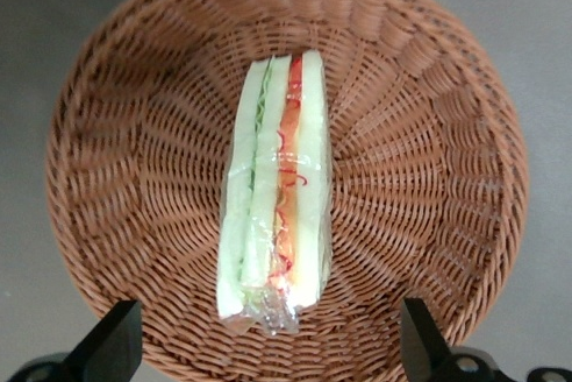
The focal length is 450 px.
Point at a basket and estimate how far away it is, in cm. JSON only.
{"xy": [423, 132], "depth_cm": 30.7}
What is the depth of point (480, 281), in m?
0.281
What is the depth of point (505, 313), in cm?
34.2
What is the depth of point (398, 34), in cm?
27.5
